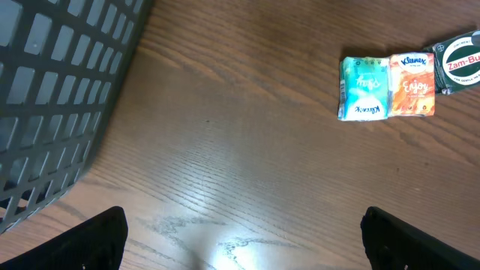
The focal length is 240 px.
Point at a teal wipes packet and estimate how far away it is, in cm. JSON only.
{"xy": [365, 94], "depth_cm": 28.3}
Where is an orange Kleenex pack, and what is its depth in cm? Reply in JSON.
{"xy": [412, 66], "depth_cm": 28.0}
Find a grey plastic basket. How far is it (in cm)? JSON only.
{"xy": [69, 40], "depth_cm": 18.4}
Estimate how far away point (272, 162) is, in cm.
32.7
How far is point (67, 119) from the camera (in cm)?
22.5
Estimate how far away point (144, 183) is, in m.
0.337
